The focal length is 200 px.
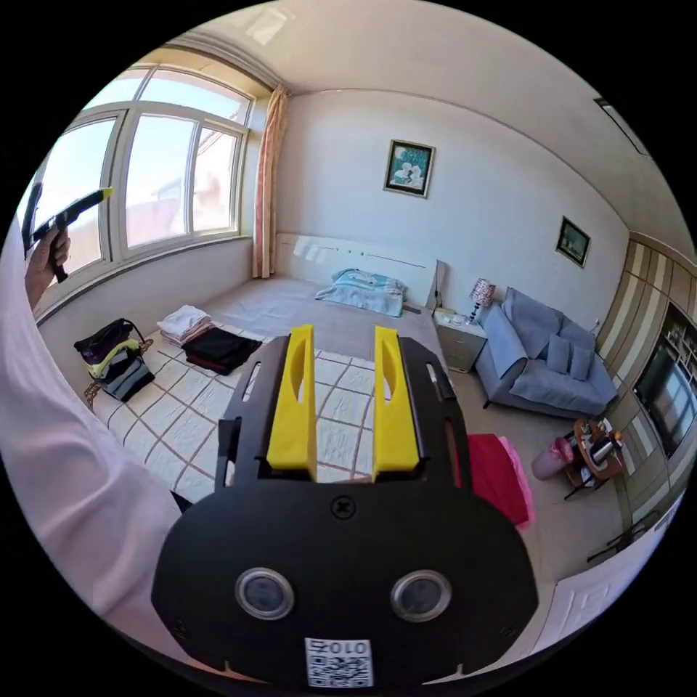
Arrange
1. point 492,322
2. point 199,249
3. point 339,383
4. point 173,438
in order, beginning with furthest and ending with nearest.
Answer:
point 492,322 → point 199,249 → point 339,383 → point 173,438

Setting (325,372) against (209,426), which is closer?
(209,426)

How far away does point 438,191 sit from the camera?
177.4 centimetres

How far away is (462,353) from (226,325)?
8.293 ft

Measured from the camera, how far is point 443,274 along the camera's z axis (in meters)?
2.251

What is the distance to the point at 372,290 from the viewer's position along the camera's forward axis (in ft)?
6.789

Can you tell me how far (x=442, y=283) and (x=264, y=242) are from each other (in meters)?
2.258

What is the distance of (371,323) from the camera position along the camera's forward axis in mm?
1781

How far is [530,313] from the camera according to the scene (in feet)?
6.243

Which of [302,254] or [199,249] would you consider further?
[302,254]

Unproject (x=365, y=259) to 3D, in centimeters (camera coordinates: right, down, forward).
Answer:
(20.2, -116.9, 233.9)

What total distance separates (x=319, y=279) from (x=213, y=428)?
7.356ft

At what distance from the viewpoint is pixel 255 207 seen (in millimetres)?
1850

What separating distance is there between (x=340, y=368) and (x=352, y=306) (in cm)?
103.8

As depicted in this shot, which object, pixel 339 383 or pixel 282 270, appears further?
pixel 282 270

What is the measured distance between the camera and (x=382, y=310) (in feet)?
6.589

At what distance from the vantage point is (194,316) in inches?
45.46

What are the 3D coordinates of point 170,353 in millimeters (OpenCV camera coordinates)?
(-1149, -5, 1003)

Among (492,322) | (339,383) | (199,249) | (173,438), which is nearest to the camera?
(173,438)

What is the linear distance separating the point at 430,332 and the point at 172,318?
214.2 cm

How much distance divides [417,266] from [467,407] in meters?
1.728

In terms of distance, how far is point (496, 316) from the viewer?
2.006 meters

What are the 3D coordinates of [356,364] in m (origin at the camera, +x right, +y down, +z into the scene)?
(0.046, 0.060, 1.204)
